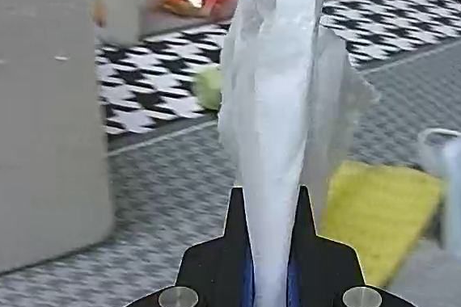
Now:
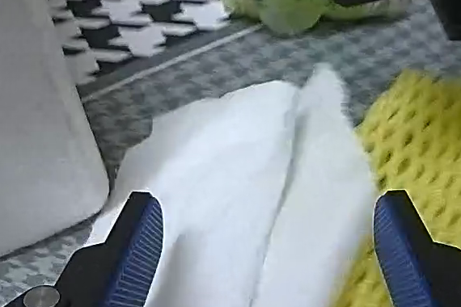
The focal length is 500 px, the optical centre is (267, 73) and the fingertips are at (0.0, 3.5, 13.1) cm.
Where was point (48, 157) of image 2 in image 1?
[88, 190]
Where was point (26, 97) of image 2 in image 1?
[78, 148]
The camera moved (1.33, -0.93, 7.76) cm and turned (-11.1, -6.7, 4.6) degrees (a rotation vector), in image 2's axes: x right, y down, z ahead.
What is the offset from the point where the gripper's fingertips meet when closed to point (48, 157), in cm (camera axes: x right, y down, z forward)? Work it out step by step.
In image 1: (88, 190)
Lens distortion: noticeable, but triangulation still works here
Without the rotation = (88, 190) rotated by (11.1, 6.7, -4.6) degrees = (161, 100)
Disparity in x = 161 - 48 = 113 px
Pixels from centre = 161 - 267 = -106 px
Depth = (focal length * move right - pixels from centre * move ahead) / disparity = (500 * 1.33 - (-106) * 7.76) / 113 = (665 - (-822.56)) / 113 = 1487.56 / 113 = 13.2 cm
Right of the camera: about -6.3 cm
Down from the camera: about 2.4 cm
From the fingertips = (right, down, depth) - fingertips = (-6.3, 2.4, 13.2) - (0.0, 3.5, 13.1) = (-6.3, -1.1, 0.1) cm
If I closed now, would that point be between the fingertips? no
